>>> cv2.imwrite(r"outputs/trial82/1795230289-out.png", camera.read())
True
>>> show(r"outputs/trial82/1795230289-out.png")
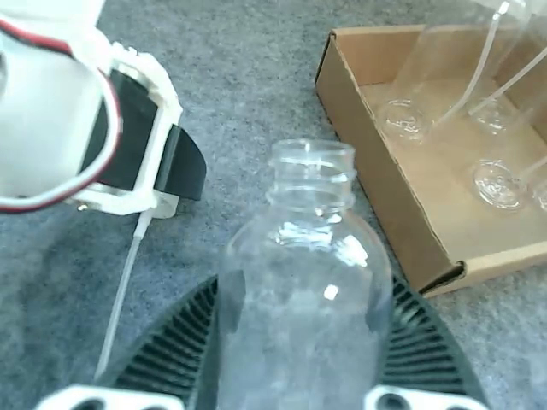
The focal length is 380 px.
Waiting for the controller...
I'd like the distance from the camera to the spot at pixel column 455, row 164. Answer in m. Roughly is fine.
0.24
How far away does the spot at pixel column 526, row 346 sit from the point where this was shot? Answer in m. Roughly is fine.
0.19
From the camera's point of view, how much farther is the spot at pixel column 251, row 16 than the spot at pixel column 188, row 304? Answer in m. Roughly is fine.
0.18
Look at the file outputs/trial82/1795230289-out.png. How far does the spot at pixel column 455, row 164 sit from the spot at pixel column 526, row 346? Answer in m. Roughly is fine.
0.11
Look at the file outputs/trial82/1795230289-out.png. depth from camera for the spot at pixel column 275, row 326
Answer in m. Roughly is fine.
0.09
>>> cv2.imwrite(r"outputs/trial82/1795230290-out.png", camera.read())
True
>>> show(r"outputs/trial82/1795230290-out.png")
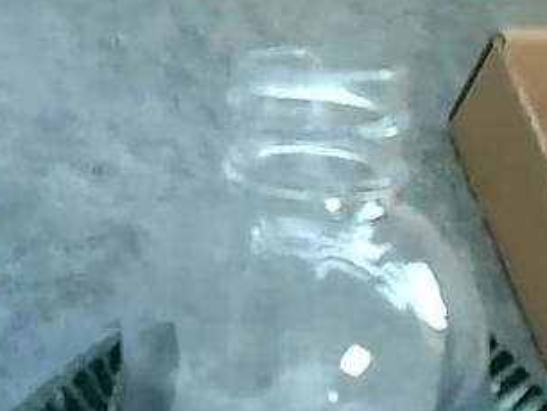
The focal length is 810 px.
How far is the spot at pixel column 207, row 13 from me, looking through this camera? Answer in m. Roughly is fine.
0.29
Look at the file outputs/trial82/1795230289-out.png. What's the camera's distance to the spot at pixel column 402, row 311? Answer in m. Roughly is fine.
0.11
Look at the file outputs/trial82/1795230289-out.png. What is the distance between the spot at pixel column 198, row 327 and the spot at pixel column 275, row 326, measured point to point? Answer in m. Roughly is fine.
0.02
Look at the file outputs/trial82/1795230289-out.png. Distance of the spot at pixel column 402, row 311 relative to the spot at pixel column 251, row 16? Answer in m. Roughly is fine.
0.25
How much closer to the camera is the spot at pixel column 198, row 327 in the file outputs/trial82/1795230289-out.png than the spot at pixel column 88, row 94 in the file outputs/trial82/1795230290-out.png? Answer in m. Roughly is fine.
0.15
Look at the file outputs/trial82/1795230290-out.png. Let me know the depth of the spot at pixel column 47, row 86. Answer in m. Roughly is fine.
0.25
